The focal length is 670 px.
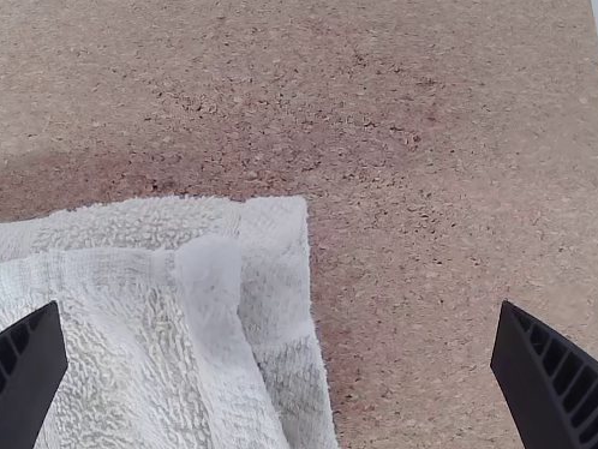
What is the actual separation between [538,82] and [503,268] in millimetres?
56

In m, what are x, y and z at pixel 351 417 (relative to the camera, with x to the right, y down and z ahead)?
(0.013, 0.049, 0.163)

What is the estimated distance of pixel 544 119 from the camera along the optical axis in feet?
0.574

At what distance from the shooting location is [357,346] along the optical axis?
165mm

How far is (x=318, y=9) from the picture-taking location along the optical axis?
180 millimetres

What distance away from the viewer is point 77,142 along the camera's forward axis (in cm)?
17.4

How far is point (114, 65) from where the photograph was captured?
17.8 centimetres

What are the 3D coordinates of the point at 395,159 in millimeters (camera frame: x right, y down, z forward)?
(25, -17, 173)

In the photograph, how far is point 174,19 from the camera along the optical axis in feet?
0.590

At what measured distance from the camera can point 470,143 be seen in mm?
174

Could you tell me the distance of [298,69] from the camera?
0.580 feet

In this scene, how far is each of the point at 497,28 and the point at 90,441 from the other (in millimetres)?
160

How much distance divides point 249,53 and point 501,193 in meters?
0.079

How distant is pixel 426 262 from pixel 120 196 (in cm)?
8.2

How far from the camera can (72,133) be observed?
17.4cm

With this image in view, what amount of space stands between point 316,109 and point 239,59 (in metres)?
0.026

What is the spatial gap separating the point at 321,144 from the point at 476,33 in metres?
0.058

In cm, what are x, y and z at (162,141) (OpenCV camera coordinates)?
(-3.6, -2.3, 17.4)
